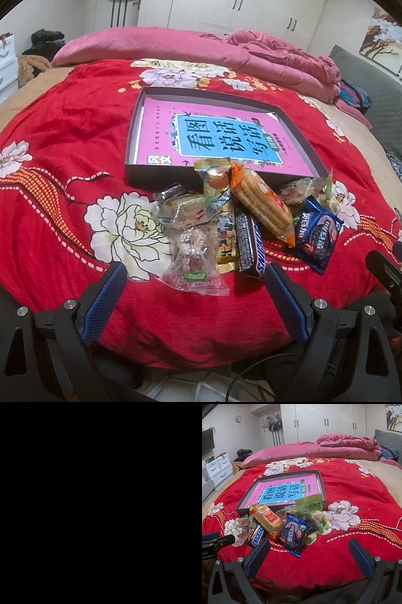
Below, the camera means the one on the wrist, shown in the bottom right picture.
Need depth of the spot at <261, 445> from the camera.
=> around 2.65 meters
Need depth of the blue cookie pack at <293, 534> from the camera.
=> around 0.18 meters
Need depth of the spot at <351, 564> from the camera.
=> around 0.14 meters
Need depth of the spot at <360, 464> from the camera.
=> around 0.50 meters
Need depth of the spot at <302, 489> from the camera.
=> around 0.35 meters
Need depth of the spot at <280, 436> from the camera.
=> around 2.67 meters
